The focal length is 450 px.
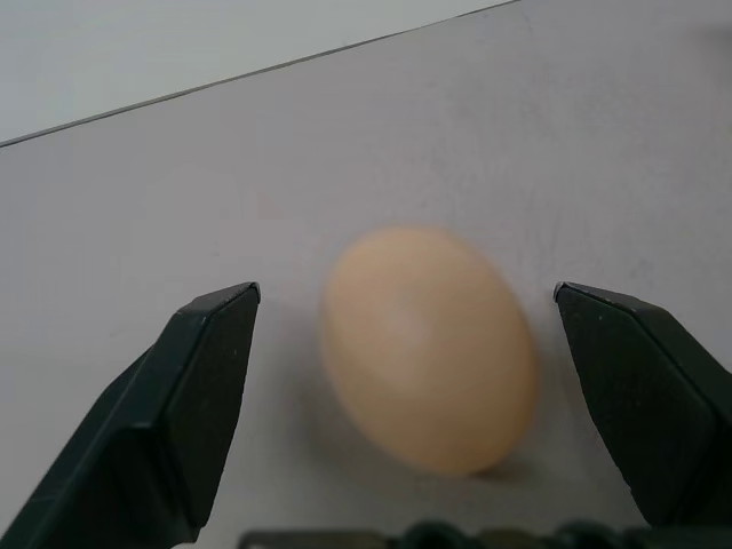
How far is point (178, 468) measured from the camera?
6.1 cm

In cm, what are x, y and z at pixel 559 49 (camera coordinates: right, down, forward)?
(6.8, -8.0, 15.7)

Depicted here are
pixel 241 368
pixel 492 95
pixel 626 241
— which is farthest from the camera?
pixel 492 95

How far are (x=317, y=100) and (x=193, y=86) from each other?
0.055 meters

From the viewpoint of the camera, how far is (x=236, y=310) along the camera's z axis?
85 mm

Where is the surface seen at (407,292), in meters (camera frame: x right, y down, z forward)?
(0.009, 0.003, 0.094)

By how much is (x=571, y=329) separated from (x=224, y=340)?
67 mm

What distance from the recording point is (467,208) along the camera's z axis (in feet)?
0.430

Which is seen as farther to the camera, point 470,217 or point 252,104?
point 252,104

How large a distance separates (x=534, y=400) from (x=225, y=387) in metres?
0.062

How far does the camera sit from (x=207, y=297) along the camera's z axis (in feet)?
0.290

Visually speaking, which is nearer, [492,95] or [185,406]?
[185,406]

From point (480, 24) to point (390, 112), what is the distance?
0.055 meters

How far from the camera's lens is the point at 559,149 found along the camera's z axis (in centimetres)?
13.6

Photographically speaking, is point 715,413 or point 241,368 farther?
point 241,368

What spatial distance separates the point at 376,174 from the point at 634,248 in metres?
0.076

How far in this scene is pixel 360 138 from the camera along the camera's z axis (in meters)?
0.152

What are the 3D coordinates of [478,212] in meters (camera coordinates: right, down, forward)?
(0.032, -0.018, 0.130)

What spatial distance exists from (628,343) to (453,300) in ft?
0.105

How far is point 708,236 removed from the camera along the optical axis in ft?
0.376

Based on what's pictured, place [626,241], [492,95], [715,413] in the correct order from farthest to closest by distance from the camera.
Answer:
[492,95]
[626,241]
[715,413]

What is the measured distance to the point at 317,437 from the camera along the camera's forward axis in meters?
0.095

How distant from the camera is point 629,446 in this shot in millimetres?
74
